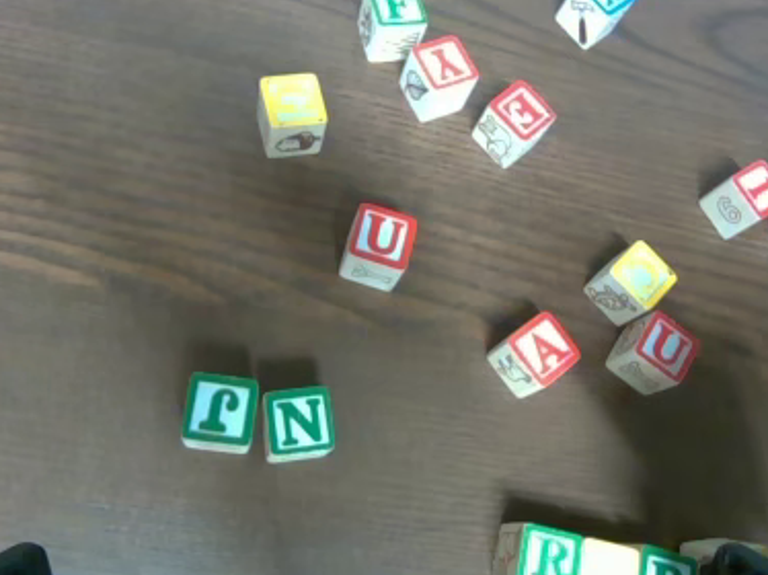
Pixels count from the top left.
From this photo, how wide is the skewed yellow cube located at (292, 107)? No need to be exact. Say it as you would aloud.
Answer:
Three centimetres.
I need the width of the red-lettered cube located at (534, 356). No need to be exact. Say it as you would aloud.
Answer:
Four centimetres.
